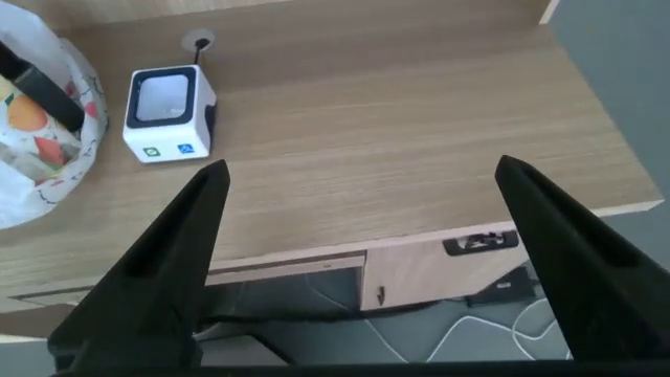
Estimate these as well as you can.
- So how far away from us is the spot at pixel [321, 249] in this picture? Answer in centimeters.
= 41.0
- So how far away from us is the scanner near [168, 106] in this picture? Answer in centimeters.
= 44.0
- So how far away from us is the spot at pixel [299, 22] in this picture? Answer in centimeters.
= 60.7
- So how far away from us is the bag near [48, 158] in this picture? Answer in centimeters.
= 43.4
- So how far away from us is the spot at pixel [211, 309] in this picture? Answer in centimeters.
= 107.4
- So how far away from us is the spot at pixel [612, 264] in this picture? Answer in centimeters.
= 7.5
